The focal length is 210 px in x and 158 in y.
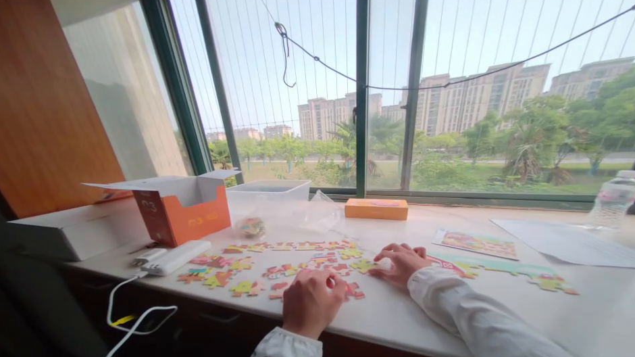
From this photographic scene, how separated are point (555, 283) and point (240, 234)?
0.769 m

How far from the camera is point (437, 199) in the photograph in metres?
0.926

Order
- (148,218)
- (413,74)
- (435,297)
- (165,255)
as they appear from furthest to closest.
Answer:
1. (413,74)
2. (148,218)
3. (165,255)
4. (435,297)

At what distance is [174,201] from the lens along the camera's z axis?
1.925ft

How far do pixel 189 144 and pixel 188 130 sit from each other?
0.095 metres

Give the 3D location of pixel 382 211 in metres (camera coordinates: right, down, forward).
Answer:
(0.236, 0.158, 0.749)

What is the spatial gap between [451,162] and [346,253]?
593.6cm

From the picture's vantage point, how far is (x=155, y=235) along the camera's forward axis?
2.087ft

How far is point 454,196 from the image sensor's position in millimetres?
925

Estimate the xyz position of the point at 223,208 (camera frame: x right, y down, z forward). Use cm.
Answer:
(-32.7, 14.3, 74.1)

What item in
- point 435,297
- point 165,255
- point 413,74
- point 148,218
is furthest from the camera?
point 413,74

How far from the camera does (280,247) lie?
0.568 meters

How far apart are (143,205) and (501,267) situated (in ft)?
3.001

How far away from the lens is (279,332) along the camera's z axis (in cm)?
27.3

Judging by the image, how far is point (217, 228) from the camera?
0.729 meters

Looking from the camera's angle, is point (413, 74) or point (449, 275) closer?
point (449, 275)

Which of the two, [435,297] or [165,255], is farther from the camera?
[165,255]

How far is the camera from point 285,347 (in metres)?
0.242

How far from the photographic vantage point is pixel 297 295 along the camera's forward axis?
12.17 inches

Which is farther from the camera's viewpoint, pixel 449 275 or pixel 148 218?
pixel 148 218

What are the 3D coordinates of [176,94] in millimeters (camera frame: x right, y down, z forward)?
(-695, -543, 1156)

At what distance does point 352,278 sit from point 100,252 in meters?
0.719

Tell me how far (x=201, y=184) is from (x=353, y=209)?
55.9cm
